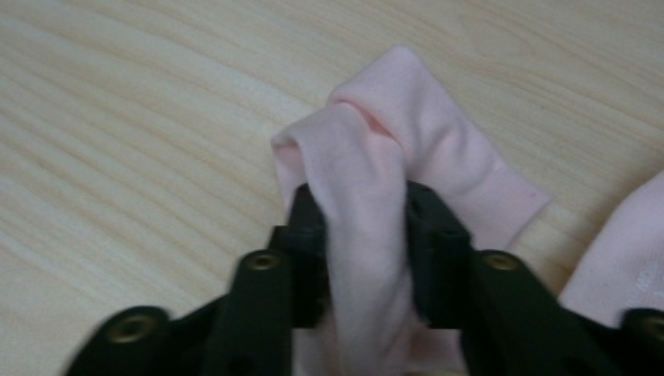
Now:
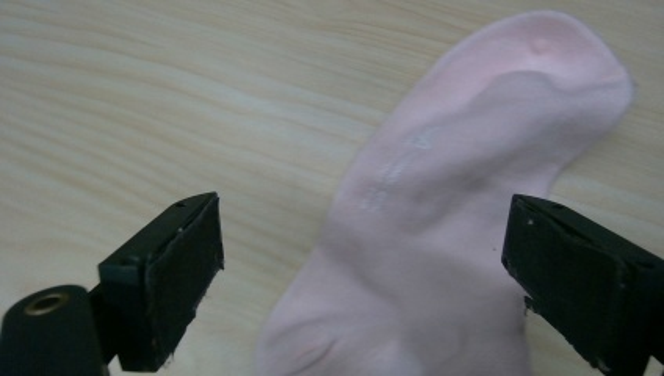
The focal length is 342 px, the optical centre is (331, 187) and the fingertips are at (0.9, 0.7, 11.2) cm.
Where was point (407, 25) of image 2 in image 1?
[603, 93]
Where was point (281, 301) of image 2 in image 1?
out of view
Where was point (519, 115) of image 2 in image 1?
out of view
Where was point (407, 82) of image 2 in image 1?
[603, 173]
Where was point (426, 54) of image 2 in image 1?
[629, 138]
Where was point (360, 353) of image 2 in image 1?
out of view
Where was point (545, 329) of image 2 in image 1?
out of view
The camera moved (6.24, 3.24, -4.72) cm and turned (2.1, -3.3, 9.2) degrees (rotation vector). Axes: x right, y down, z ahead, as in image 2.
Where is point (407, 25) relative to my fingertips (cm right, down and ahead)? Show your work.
Match in image 1: (603, 93)
Lens distortion: small
With the camera's turn undone = (603, 93) rotated by (-2.1, 3.3, -9.2) degrees = (614, 57)
Shift in x = 614 - 407 = 207 px
Pixels from centre = 614 - 331 = 283 px
Depth = (focal length × move right - pixels from centre × move ahead) / shift = (342 × 6.24 - 283 × (-4.72)) / 207 = (2134.08 - (-1335.76)) / 207 = 3469.84 / 207 = 16.8 cm
Right of the camera = (x - centre x) × depth / focal length = (407 - 331) × 16.8 / 342 = 3.7 cm
Down from the camera = (y - centre y) × depth / focal length = (25 - 187) × 16.8 / 342 = -8.0 cm
Offset = (right, down, depth) - fingertips = (3.7, -8.0, 16.8) - (0.9, 0.7, 11.2) = (2.8, -8.7, 5.6) cm
Between the fingers? no
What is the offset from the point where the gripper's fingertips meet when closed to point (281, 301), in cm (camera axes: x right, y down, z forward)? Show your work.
Match in image 1: out of view, so can't triangulate
Depth ≈ 13.8 cm
Right of the camera = (x - centre x) × depth / focal length = (281 - 331) × 13.8 / 342 = -2.0 cm
Down from the camera = (y - centre y) × depth / focal length = (301 - 187) × 13.8 / 342 = 4.6 cm
Offset = (right, down, depth) - fingertips = (-2.0, 4.6, 13.8) - (0.9, 0.7, 11.2) = (-2.9, 3.9, 2.6) cm
Between the fingers? no
